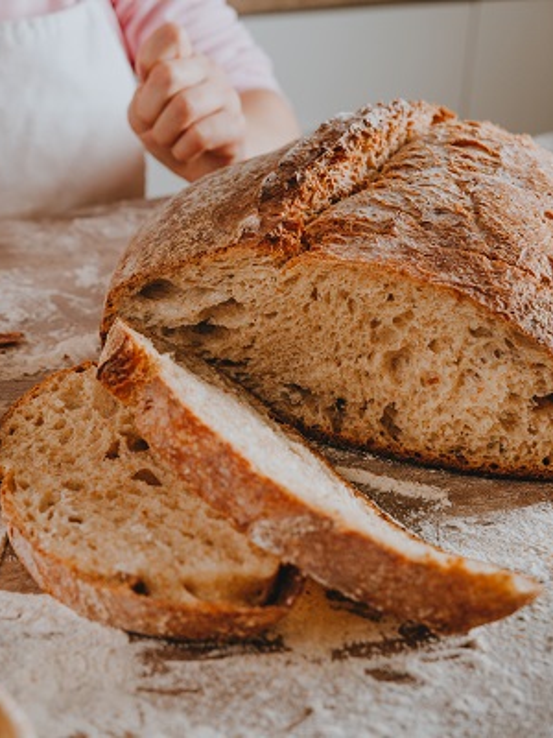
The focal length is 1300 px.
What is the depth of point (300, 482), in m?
0.45
